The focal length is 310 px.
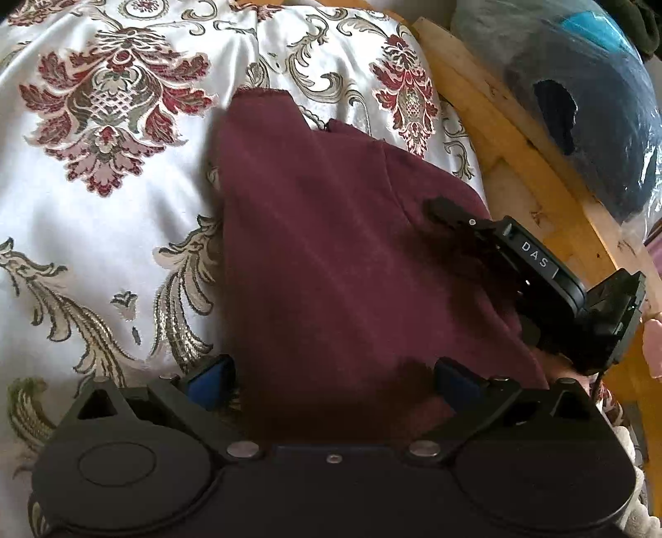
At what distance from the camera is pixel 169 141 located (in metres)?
0.186

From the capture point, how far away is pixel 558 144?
312 mm

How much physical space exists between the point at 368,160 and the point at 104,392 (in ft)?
0.785

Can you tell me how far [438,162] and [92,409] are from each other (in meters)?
0.461

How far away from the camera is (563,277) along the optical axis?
6.63 inches

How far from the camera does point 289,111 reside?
0.215 metres

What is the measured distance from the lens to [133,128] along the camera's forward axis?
167mm

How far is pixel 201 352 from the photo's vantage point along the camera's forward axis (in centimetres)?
14.5

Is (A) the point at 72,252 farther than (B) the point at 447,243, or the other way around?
(B) the point at 447,243

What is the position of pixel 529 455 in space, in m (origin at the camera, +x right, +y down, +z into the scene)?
(0.042, 0.037, 0.050)

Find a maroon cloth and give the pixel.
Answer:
[322,249]

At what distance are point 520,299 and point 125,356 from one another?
0.257 meters

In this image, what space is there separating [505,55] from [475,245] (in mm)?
382

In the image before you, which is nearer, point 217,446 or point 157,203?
point 217,446

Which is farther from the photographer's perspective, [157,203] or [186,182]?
[186,182]

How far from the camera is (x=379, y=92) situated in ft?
1.027

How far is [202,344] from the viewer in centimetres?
14.7

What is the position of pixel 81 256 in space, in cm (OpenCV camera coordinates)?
(-13.2, -1.5, 12.2)
